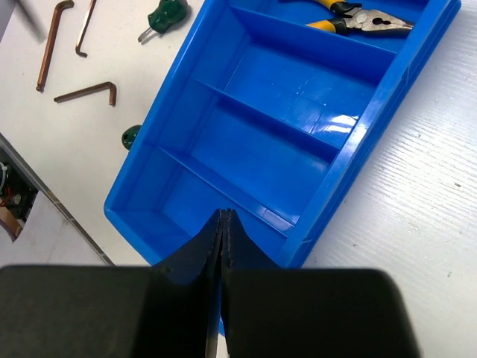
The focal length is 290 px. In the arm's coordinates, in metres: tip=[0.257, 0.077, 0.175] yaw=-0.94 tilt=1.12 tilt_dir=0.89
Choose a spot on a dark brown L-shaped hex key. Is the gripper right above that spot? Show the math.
Dark brown L-shaped hex key: pixel (103, 86)
Where the gripper would land: (305, 224)
Gap right in the picture: about -0.322 m
Gap up in the picture: about 0.222 m
Picture right, in the arm's axes = (cos(yaw), sin(yaw)) = (cos(-0.94), sin(-0.94)) = (0.590, -0.808)
Picture up, in the arm's axes = (-sin(yaw), cos(yaw)) = (0.808, 0.590)
Move = gap right * picture right + gap up * picture up = -0.322 * (0.590, -0.808) + 0.222 * (0.808, 0.590) = (-0.011, 0.391) m
Target = tip + move = (0.257, 0.077) + (-0.011, 0.391) = (0.246, 0.468) m
Distance to move = sqrt((-0.011)^2 + 0.391^2) = 0.391 m
Lined up (within 0.02 m)? 0.391 >= 0.02, so no
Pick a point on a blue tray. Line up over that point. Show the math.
Blue tray: pixel (295, 115)
Where the gripper would land: (305, 224)
Gap right in the picture: about -0.007 m
Gap up in the picture: about 0.114 m
Picture right, in the arm's axes = (cos(yaw), sin(yaw)) = (cos(-0.94), sin(-0.94)) = (0.590, -0.808)
Picture up, in the arm's axes = (-sin(yaw), cos(yaw)) = (0.808, 0.590)
Move = gap right * picture right + gap up * picture up = -0.007 * (0.590, -0.808) + 0.114 * (0.808, 0.590) = (0.088, 0.073) m
Target = tip + move = (0.257, 0.077) + (0.088, 0.073) = (0.345, 0.150) m
Distance to move = sqrt(0.088^2 + 0.073^2) = 0.114 m
Lined up to begin with (within 0.02 m)? 0.114 >= 0.02, so no
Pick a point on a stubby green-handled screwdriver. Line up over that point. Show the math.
Stubby green-handled screwdriver: pixel (171, 11)
Where the gripper would land: (305, 224)
Gap right in the picture: about -0.166 m
Gap up in the picture: about 0.282 m
Picture right, in the arm's axes = (cos(yaw), sin(yaw)) = (cos(-0.94), sin(-0.94)) = (0.590, -0.808)
Picture up, in the arm's axes = (-sin(yaw), cos(yaw)) = (0.808, 0.590)
Move = gap right * picture right + gap up * picture up = -0.166 * (0.590, -0.808) + 0.282 * (0.808, 0.590) = (0.130, 0.301) m
Target = tip + move = (0.257, 0.077) + (0.130, 0.301) = (0.387, 0.378) m
Distance to move = sqrt(0.130^2 + 0.301^2) = 0.328 m
Lined up to begin with (within 0.02 m)? 0.328 >= 0.02, so no
